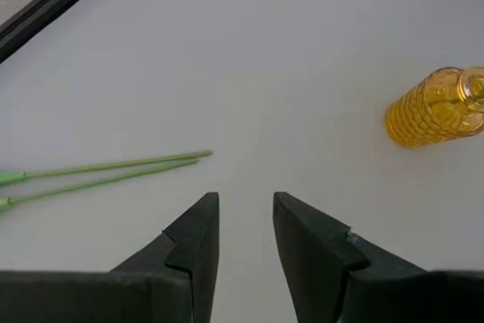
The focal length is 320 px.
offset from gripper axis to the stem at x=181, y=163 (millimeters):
left: 49, down: 64
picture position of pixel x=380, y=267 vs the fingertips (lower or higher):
lower
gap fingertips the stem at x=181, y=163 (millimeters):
228
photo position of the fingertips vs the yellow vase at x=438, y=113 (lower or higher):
lower
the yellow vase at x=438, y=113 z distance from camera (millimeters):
299
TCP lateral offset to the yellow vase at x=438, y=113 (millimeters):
right: 201
